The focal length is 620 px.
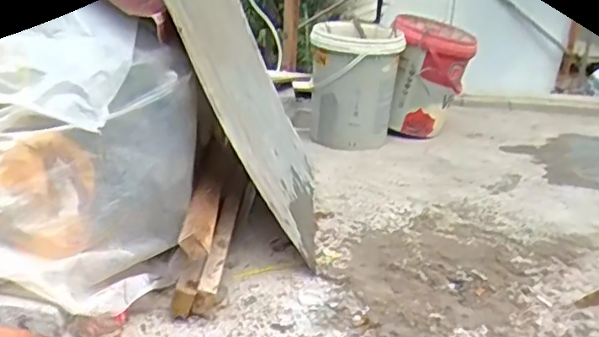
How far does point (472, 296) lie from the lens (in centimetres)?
122.4

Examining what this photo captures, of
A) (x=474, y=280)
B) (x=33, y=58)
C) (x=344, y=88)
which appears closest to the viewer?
(x=33, y=58)

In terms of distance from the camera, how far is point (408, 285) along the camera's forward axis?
1.251m

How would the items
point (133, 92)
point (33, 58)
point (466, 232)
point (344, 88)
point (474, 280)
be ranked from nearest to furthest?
point (33, 58) → point (133, 92) → point (474, 280) → point (466, 232) → point (344, 88)

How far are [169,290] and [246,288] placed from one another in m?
0.150

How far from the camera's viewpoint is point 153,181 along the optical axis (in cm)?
114.7

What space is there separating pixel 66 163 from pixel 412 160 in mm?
978

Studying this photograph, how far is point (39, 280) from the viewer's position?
995mm

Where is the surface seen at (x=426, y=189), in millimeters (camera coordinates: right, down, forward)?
(339, 55, 1652)

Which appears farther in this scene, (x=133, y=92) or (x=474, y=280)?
(x=474, y=280)

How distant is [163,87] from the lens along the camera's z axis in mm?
1111

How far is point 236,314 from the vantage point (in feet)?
3.771

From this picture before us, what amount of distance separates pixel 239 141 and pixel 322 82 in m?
0.645

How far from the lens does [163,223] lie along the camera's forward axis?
1217 mm

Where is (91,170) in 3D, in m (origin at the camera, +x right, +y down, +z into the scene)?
(-0.357, 0.004, 1.065)

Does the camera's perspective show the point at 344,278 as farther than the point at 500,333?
Yes

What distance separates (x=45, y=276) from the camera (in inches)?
39.34

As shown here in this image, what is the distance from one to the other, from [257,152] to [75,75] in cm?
43.5

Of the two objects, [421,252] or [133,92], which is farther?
[421,252]

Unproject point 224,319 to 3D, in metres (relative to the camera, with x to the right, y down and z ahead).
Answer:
(-0.138, 0.277, 1.138)

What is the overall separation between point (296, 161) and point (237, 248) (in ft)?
1.126

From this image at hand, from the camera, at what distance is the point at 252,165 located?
1234mm

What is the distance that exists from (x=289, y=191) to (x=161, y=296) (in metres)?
0.388
